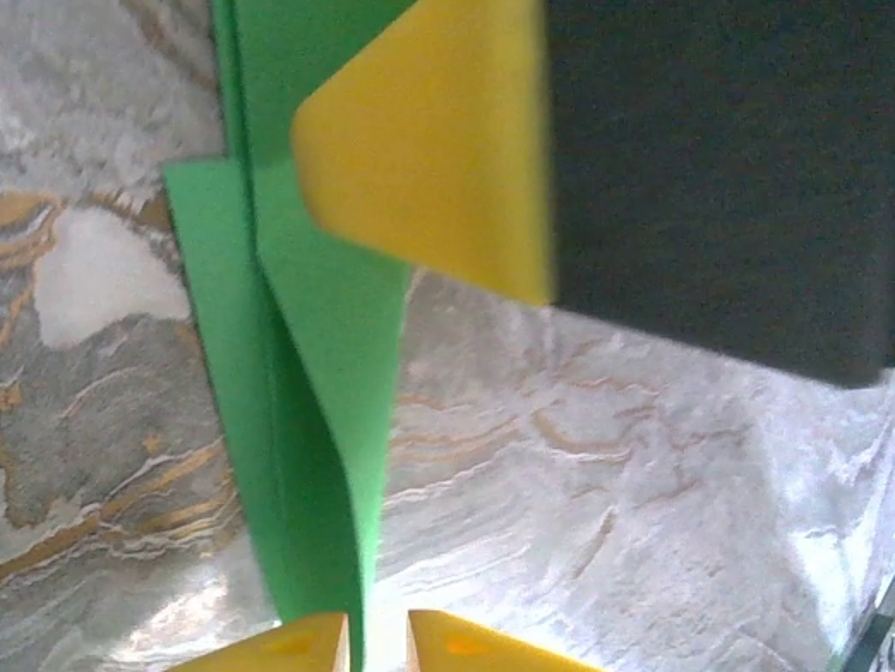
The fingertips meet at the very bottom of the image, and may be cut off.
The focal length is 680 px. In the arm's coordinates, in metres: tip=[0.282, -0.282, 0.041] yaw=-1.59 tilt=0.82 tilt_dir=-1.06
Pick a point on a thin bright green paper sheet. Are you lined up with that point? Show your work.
Thin bright green paper sheet: at (297, 307)
Spot straight below the gripper: (264, 595)
Gap right in the image ~ 0.006 m
Gap up in the image ~ 0.048 m
Image right, in the arm's axes = (cos(yaw), sin(yaw)) = (cos(-1.59), sin(-1.59)) = (-0.019, -1.000)
Image up, in the arm's axes = (-sin(yaw), cos(yaw)) = (1.000, -0.019)
Move = gap right * image right + gap up * image up = 0.006 * (-0.019, -1.000) + 0.048 * (1.000, -0.019) = (0.048, -0.007) m
New position = tip + move = (0.282, -0.282) + (0.048, -0.007) = (0.330, -0.289) m
Length of the move = sqrt(0.048**2 + (-0.007)**2) = 0.049 m
Lined up (within 0.02 m)? 0.049 >= 0.02, so no
